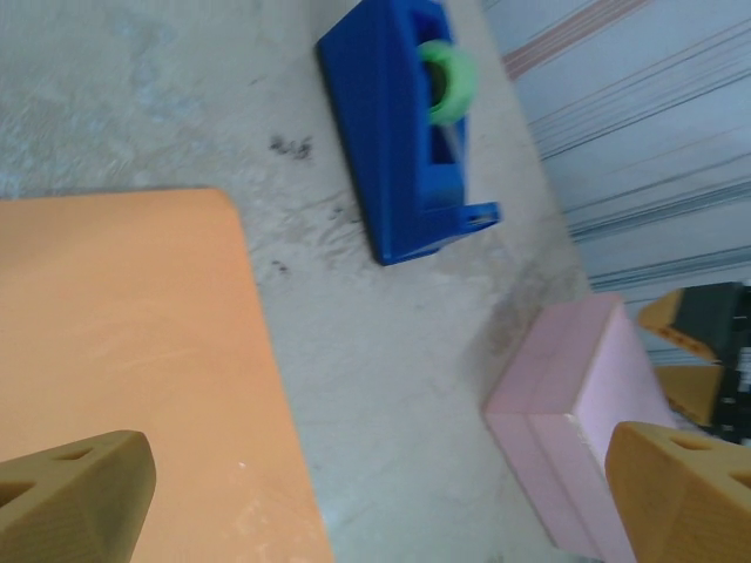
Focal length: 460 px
- Identify the tape dispenser and give its position relative to the camera as x, y, z in centimetres, using the axes x right, y down, z forward.
= (2.0, -8.5, 26.0)
